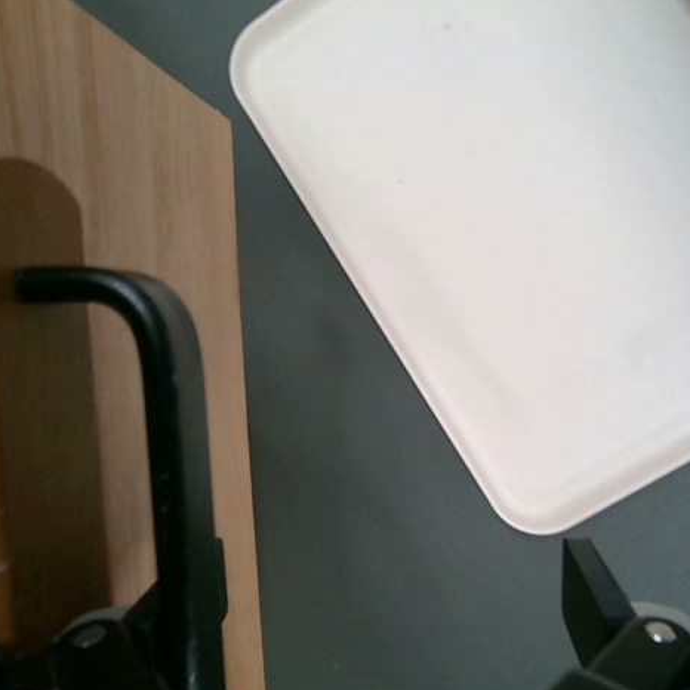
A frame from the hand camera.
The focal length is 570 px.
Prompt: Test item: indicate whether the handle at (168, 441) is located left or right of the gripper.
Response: left

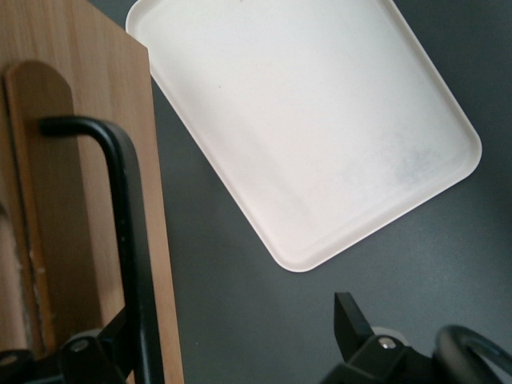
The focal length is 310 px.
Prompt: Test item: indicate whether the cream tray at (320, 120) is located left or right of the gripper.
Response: right

